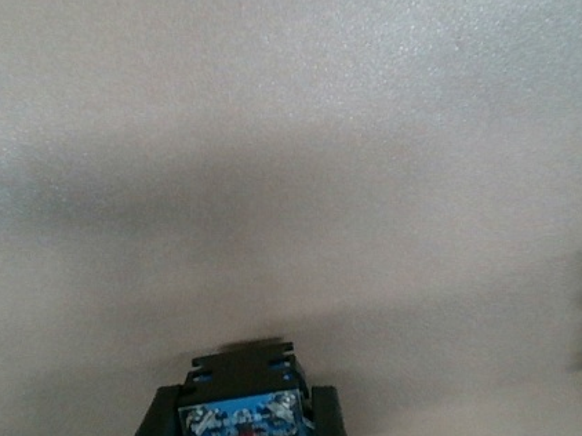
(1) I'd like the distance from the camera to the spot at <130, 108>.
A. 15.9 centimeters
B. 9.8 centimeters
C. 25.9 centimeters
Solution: A
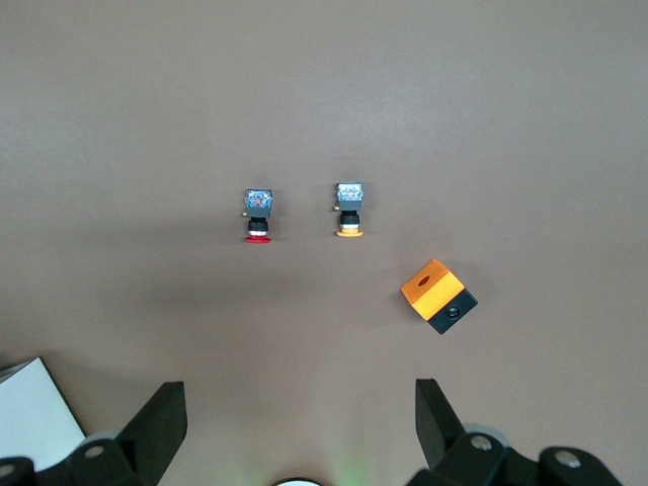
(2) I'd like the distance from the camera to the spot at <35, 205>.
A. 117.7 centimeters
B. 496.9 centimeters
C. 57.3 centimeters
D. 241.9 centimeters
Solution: C
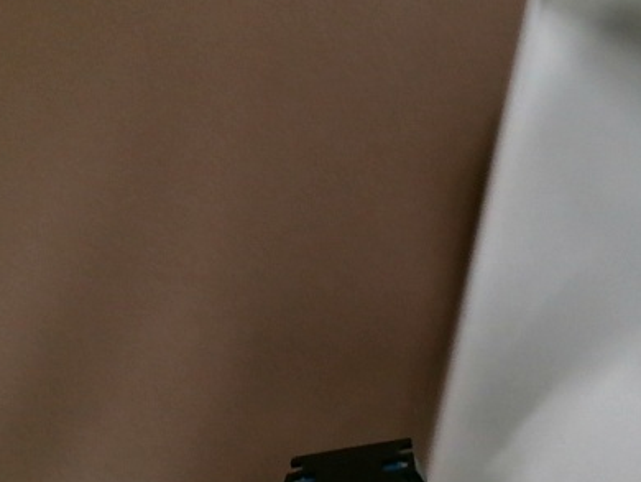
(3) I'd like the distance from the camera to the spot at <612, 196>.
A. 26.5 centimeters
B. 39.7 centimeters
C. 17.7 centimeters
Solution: C
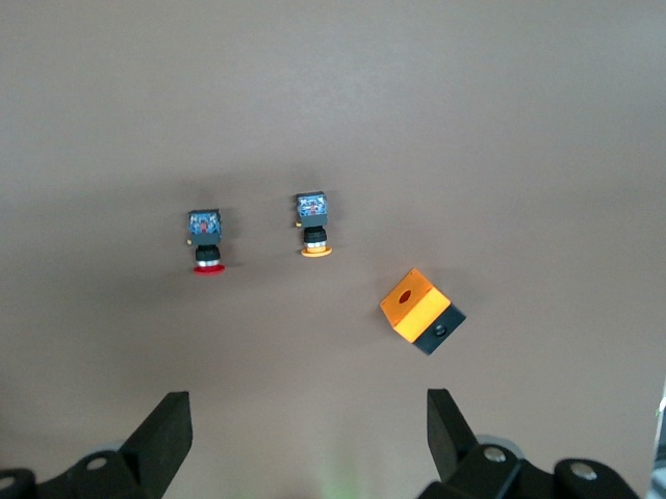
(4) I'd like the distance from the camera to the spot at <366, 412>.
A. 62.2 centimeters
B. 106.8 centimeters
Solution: A
